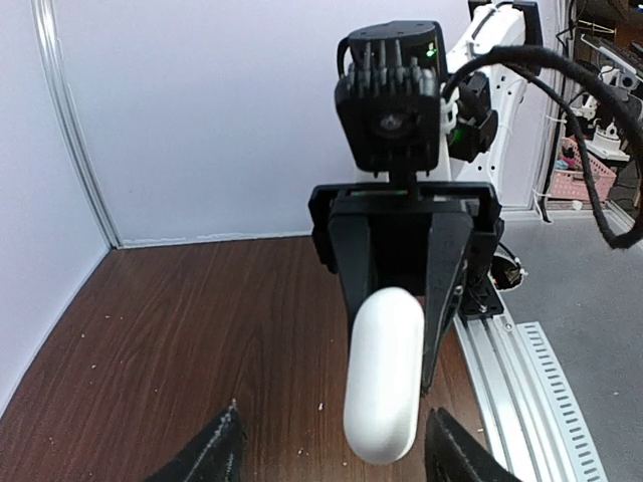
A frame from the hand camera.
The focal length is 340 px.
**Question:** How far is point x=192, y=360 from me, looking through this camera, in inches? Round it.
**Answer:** Estimated at 17 in.

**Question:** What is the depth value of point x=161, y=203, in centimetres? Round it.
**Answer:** Estimated at 69 cm.

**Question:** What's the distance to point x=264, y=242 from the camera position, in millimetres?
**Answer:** Maybe 656 mm.

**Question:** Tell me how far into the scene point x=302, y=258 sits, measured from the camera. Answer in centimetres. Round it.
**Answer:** About 60 cm from the camera.

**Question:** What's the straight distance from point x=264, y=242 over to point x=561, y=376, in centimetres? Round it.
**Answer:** About 56 cm, straight-line.

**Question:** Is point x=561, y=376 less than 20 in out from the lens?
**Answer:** yep

